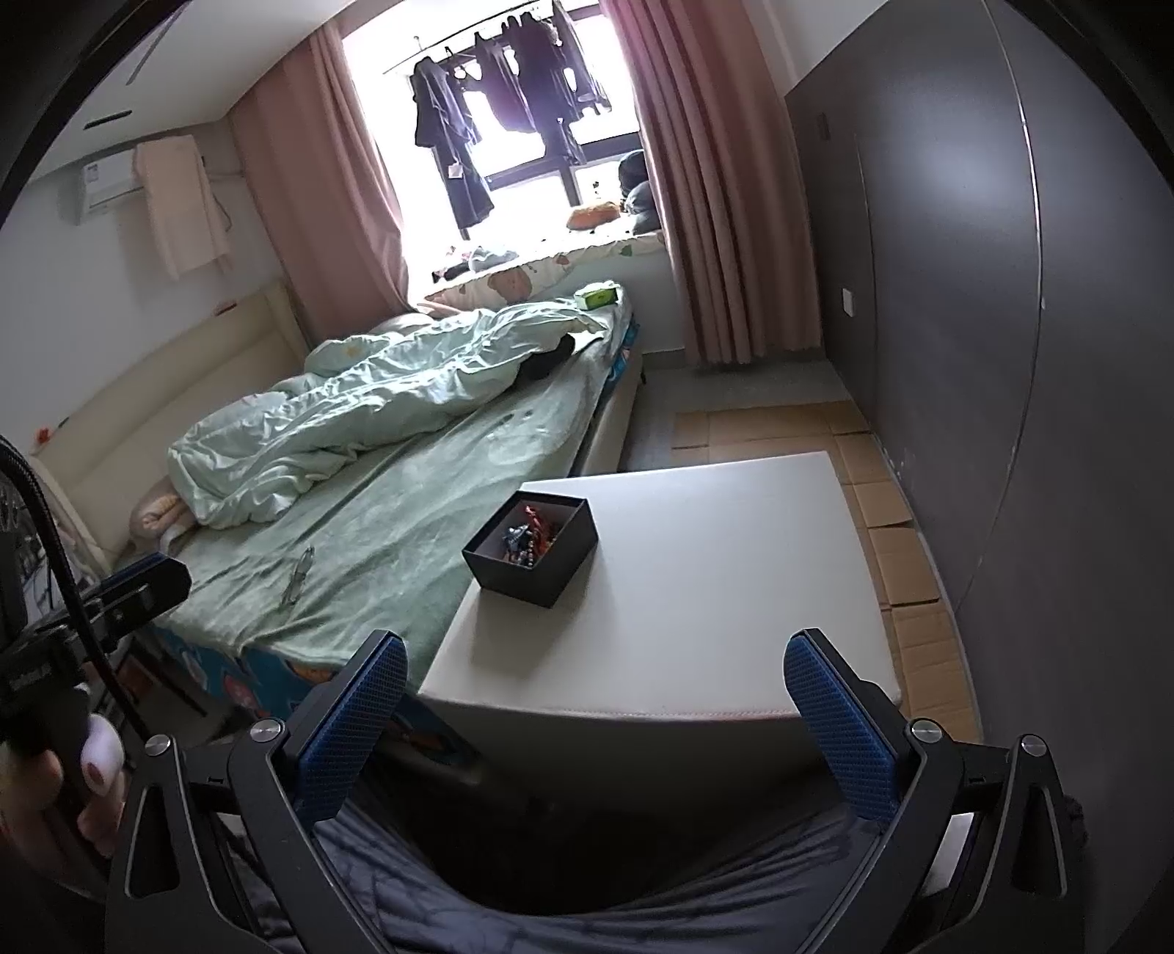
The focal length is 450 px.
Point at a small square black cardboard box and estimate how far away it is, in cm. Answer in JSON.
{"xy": [536, 584], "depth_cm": 43.9}
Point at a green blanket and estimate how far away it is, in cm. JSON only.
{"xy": [368, 392], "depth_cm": 105.5}
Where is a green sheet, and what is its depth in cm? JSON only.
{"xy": [389, 525], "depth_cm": 67.7}
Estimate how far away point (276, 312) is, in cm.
198.9
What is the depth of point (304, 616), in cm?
54.6
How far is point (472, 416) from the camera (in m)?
0.934
